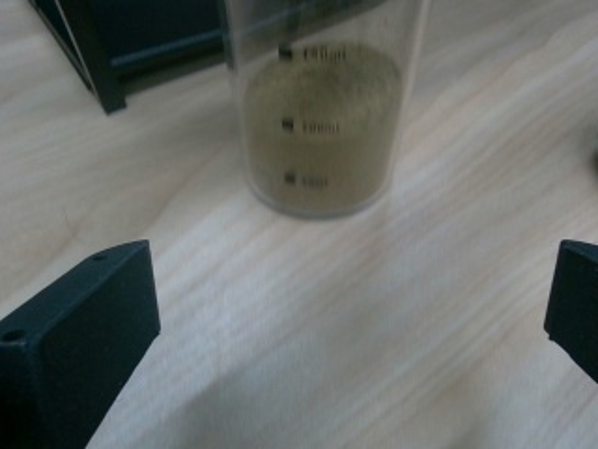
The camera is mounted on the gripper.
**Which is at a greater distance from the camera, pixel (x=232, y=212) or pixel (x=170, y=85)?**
pixel (x=170, y=85)

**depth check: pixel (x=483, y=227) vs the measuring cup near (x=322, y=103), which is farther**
pixel (x=483, y=227)

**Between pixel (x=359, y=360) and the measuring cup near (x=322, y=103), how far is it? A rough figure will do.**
61 mm

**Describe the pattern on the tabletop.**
It has a light wood-grain pattern with soft streaks.

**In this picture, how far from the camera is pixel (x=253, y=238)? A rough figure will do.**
121 mm

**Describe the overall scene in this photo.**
A clear container partly filled with a greenish-tan powdery substance stands on a pale wood-grain surface. The dark jaws of a gripper show at the left and right edges, and part of a dark, framed object is at the top left. The image is somewhat blurry.

